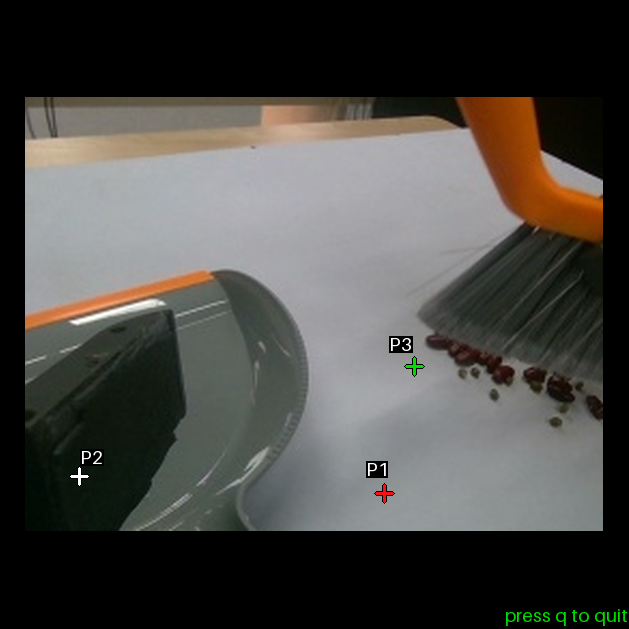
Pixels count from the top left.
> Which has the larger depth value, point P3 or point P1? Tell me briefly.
Point P3 is the more distant one.
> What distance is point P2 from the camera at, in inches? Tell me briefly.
2.5 inches.
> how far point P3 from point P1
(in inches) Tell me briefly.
Looks like 3.1 inches.
